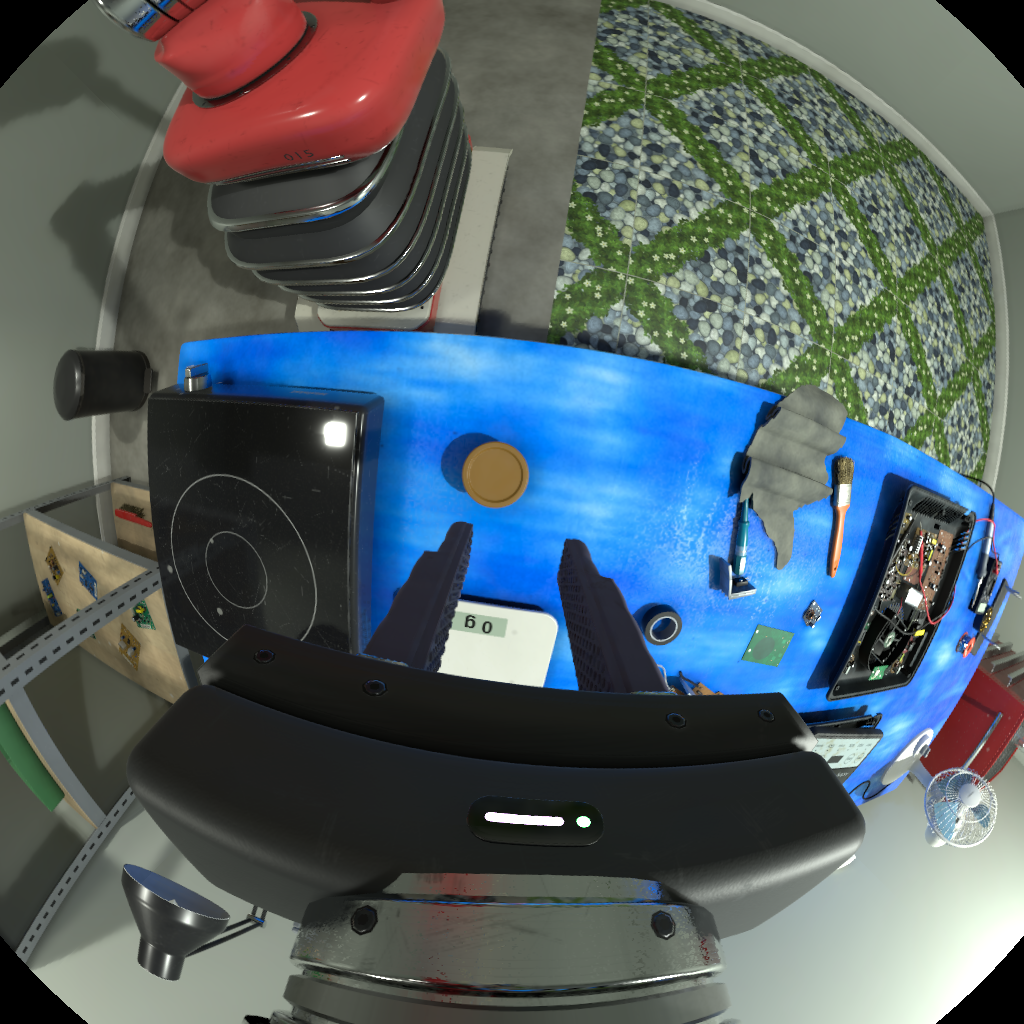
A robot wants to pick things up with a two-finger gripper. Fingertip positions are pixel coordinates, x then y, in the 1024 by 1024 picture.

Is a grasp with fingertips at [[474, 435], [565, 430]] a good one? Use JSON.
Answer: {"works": false, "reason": "slips"}

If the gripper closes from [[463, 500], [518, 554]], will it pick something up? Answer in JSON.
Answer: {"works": false, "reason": "slips"}

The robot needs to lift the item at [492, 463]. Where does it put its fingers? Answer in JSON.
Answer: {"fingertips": [[455, 458], [536, 482]]}

